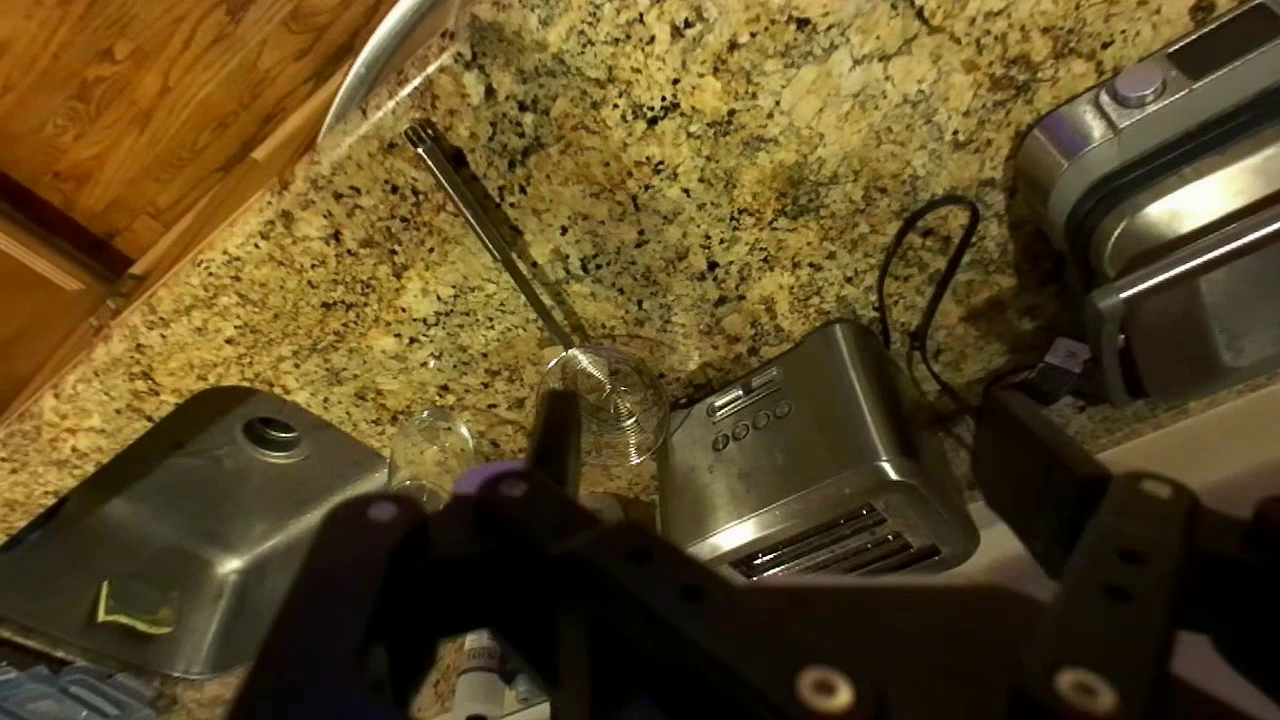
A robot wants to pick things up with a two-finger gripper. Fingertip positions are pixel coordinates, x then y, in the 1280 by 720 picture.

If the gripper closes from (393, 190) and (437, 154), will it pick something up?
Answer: No

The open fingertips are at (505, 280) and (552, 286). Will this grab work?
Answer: Yes

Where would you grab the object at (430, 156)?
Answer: [[486, 263], [518, 228]]

